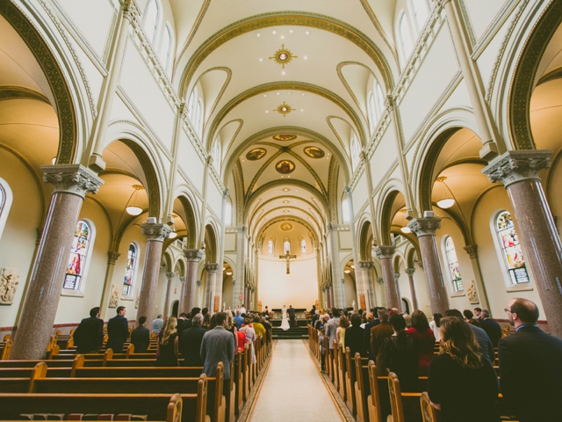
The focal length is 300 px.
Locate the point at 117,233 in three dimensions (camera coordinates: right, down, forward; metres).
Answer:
(-8.35, 1.14, 15.35)

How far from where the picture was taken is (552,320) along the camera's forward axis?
179 inches

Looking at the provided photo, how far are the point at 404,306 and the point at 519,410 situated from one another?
81.2 feet

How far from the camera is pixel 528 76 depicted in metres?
5.21

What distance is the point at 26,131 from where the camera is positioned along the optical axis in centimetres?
924

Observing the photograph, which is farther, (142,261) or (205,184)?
(142,261)

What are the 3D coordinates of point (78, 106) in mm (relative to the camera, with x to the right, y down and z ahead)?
(-3810, -1956, 5661)

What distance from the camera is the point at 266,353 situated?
10814 millimetres

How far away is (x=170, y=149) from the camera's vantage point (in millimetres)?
10143

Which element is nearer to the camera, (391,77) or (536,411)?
(536,411)

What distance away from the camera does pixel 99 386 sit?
295 centimetres

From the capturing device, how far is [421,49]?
8.55 metres

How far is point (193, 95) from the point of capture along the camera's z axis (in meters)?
13.2

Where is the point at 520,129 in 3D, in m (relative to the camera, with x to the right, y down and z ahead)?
(4.21, -1.43, 5.40)

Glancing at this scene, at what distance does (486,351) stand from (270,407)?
3693 mm

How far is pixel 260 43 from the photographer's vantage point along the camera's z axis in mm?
12914

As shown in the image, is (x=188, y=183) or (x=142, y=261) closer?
(x=188, y=183)

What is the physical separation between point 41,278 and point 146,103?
5.39 m

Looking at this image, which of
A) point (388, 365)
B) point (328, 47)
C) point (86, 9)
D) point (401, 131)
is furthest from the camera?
point (328, 47)

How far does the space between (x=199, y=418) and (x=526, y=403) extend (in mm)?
2386

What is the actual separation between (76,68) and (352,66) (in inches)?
429

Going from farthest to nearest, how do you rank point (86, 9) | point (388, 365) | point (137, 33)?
1. point (137, 33)
2. point (86, 9)
3. point (388, 365)

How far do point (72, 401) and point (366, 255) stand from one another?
15.4 meters
